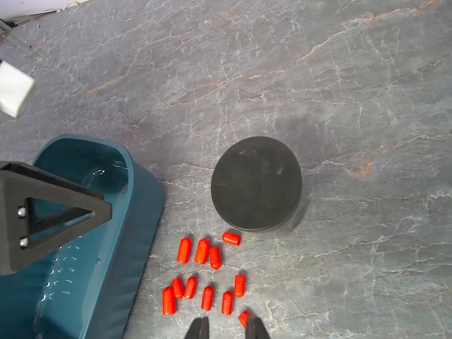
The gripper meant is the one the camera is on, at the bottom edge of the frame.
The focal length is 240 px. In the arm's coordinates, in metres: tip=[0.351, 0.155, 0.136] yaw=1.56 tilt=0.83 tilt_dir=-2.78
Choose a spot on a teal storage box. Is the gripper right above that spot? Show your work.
Teal storage box: pixel (50, 313)
Where the gripper would land: (278, 302)
Offset right in the picture ≈ -0.284 m
Offset up in the picture ≈ -0.025 m
Picture right, in the arm's axes = (cos(yaw), sin(yaw)) = (cos(1.56), sin(1.56)) = (0.011, 1.000)
Picture up, in the arm's axes = (-sin(yaw), cos(yaw)) = (-1.000, 0.011)
Move = offset right × picture right + offset up × picture up = -0.284 × (0.011, 1.000) + (-0.025) × (-1.000, 0.011) = (0.022, -0.284) m
Target = tip + move = (0.351, 0.155) + (0.022, -0.284) = (0.373, -0.129) m
Length of the move = √(0.022² + (-0.284)²) = 0.285 m
Lined up (within 0.02 m)? 0.285 ≥ 0.02, so no
